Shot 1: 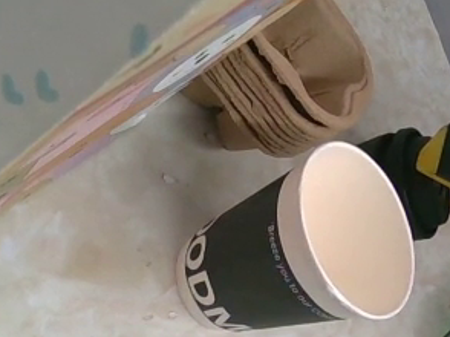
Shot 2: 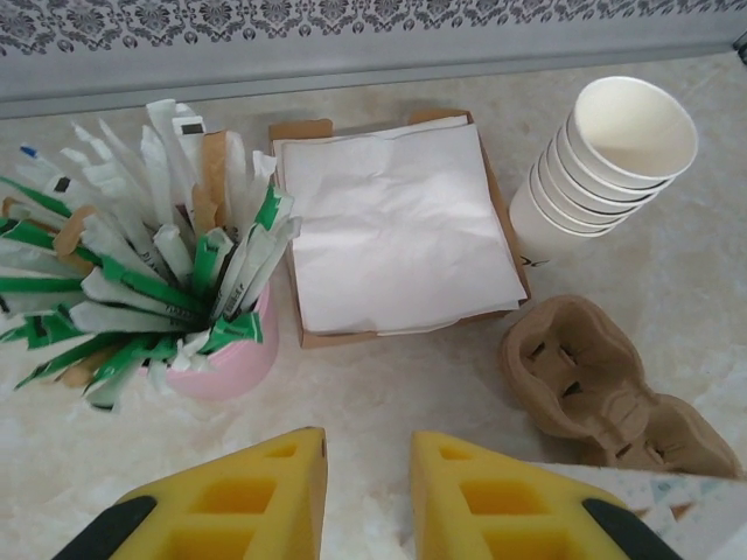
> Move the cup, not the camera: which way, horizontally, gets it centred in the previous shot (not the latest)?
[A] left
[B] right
A
